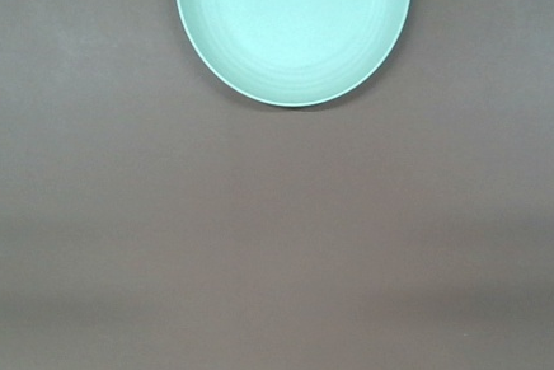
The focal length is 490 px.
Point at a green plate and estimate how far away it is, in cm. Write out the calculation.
Location: (294, 24)
Edge pixels: (184, 26), (402, 26)
Apparent size = 402 − 184 = 218 px
Real size ≈ 21.2 cm
Depth = focal length × real size / apparent size = 490 × 21.2 / 218 = 47.7 cm
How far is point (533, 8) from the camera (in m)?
0.486
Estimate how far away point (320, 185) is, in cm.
54.0
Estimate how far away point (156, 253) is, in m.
0.567
